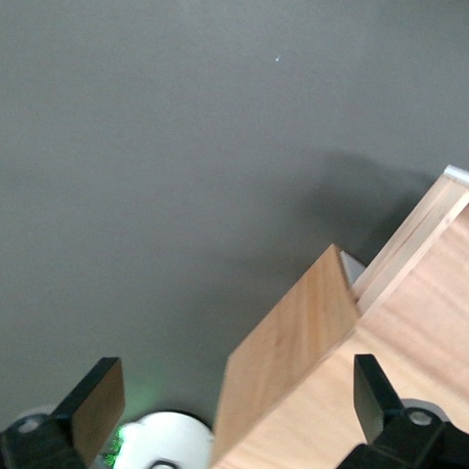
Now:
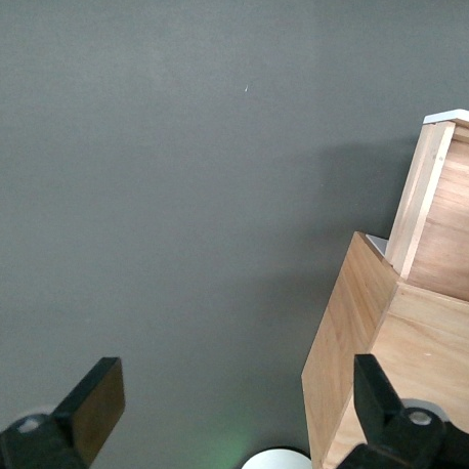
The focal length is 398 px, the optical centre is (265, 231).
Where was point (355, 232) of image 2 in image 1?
[332, 245]
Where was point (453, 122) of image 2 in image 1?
out of view
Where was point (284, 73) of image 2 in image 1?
[323, 56]
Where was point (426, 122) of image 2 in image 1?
[447, 174]
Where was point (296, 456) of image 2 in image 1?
[198, 425]
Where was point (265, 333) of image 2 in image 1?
[209, 307]
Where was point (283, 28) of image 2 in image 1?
[340, 7]
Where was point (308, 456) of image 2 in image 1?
[210, 428]
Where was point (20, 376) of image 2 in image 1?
out of view
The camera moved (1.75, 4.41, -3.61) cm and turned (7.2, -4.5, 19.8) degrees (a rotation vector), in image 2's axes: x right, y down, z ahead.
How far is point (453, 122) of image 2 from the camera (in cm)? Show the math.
Match in image 1: out of view, so can't triangulate
Depth ≈ 38.0 cm
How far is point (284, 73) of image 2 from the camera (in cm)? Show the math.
Match in image 1: (323, 56)
Lens distortion: small
Corrected for the turn = (323, 56) rotated by (-7.2, 4.5, -19.8) degrees = (299, 97)
Disparity in y = 97 − 73 = 24 px
Pixels from centre = 97 − 231 = -134 px
Depth = (focal length × move down − pixels from centre × move ahead) / disparity = (398 × 4.41 − (-134) × (-3.61)) / 24 = (1755.18 − 483.74) / 24 = 1271.44 / 24 = 53.0 cm
